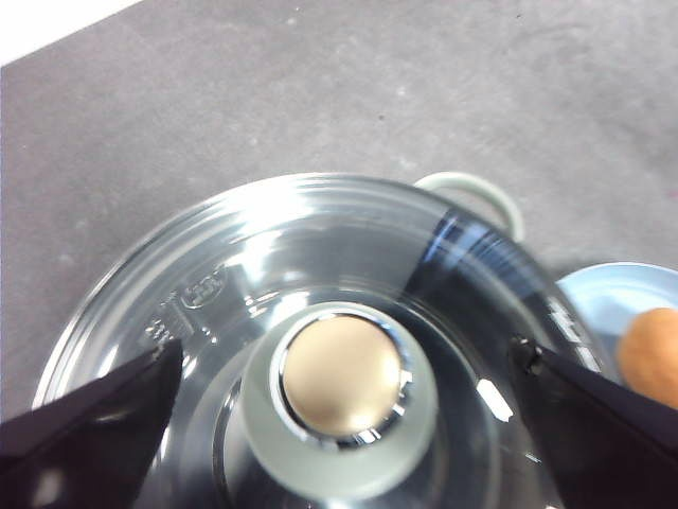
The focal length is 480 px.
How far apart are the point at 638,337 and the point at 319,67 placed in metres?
0.37

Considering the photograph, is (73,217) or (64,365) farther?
(73,217)

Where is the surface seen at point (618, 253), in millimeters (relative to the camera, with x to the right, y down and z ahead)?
(226, -1, 404)

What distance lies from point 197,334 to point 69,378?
0.208ft

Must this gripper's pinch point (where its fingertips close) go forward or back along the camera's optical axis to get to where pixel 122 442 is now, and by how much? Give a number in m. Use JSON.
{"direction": "back", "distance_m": 0.032}

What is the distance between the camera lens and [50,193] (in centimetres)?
40.1

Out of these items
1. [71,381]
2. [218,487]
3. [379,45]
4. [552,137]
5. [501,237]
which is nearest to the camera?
[71,381]

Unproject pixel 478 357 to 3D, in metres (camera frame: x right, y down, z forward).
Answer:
(0.079, 0.062, 0.291)

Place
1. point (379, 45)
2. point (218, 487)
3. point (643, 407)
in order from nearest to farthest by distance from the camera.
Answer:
point (643, 407), point (218, 487), point (379, 45)

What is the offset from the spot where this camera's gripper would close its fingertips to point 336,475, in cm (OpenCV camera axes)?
(-0.3, 4.7, 2.8)

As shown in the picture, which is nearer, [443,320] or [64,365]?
[64,365]

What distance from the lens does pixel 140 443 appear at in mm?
108

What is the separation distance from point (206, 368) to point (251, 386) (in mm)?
113

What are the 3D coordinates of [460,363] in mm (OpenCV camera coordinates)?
(71, 68, 301)

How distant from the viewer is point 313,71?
0.48 m

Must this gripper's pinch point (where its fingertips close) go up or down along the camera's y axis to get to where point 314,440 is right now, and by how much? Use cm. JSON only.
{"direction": "down", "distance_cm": 3.0}

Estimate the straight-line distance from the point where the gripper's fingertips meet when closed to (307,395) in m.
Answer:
0.03

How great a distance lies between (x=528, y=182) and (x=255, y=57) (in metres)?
0.29

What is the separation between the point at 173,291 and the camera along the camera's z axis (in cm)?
23.3

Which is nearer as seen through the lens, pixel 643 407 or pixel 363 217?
pixel 643 407

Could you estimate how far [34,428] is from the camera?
0.276 feet

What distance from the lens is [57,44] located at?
0.48 m

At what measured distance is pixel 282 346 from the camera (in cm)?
15.9

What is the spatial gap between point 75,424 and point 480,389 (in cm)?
24.9

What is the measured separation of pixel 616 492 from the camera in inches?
3.57

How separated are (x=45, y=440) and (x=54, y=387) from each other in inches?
5.76

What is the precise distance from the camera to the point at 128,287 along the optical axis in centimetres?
22.2
